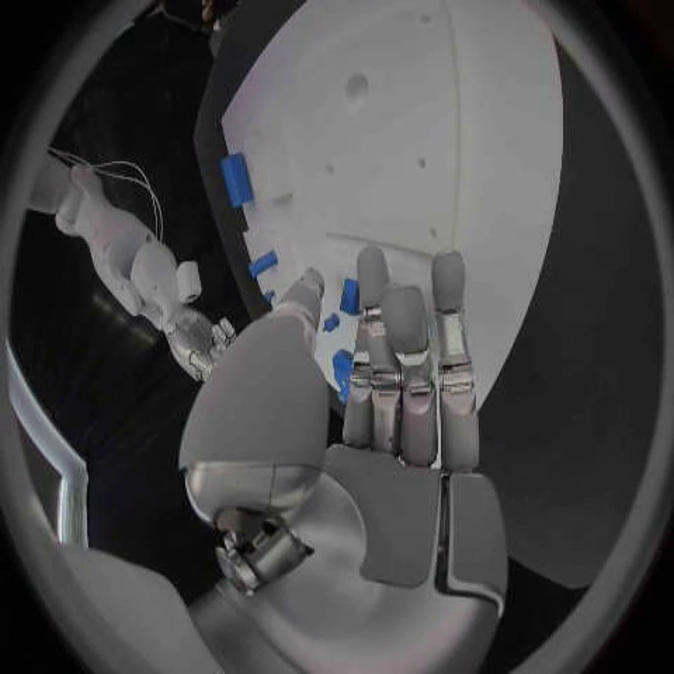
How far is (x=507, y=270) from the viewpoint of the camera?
72 millimetres

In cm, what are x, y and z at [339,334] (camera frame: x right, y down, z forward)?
(0.0, -0.2, 24.6)

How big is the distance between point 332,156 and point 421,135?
6.7cm

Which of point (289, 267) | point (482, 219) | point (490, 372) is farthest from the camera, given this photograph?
point (289, 267)

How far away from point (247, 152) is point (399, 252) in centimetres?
22.5

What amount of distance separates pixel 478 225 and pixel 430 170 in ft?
0.106

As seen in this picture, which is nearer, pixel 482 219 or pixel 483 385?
pixel 482 219

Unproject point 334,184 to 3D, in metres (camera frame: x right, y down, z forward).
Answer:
(-0.003, -0.090, 0.124)

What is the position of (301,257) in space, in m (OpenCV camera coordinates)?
(-0.044, -0.073, 0.210)

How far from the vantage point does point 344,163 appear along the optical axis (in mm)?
109

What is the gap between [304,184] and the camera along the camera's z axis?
0.482 feet

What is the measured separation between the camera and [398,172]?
8.8 cm

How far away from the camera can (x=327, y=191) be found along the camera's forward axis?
5.20 inches

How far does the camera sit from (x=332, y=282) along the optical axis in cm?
19.5

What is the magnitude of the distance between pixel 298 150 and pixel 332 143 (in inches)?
1.70

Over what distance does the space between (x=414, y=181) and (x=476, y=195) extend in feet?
0.107

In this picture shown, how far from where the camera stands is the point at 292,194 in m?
0.166

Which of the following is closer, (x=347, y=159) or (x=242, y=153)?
(x=347, y=159)

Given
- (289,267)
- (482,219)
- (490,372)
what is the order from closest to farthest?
(482,219) < (490,372) < (289,267)

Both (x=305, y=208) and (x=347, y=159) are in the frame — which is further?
(x=305, y=208)

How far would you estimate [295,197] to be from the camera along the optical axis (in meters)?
0.165

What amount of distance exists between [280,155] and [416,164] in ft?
0.433

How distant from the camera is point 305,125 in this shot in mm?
112
